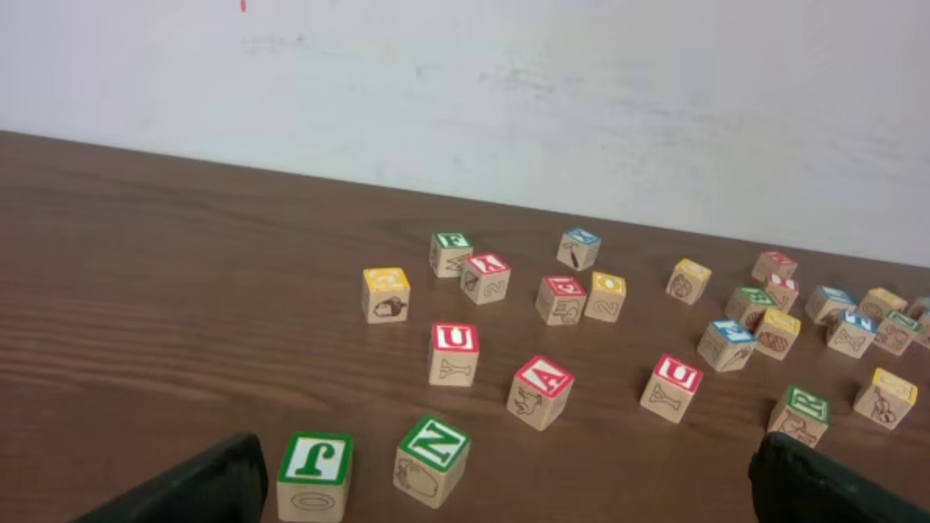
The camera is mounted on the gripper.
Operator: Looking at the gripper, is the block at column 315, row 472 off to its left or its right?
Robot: Left.
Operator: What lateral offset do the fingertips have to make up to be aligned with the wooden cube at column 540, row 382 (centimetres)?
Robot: 2.3 centimetres right.
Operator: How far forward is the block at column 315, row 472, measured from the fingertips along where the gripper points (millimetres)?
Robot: 102 millimetres.
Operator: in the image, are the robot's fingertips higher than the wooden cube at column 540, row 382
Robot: No.
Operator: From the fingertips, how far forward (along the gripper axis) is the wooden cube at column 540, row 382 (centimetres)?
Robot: 18.8 centimetres.
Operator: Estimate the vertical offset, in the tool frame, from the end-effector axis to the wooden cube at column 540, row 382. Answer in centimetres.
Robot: 12.4 centimetres down.
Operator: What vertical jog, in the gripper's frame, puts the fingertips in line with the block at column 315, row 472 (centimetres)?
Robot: 11.0 centimetres down.
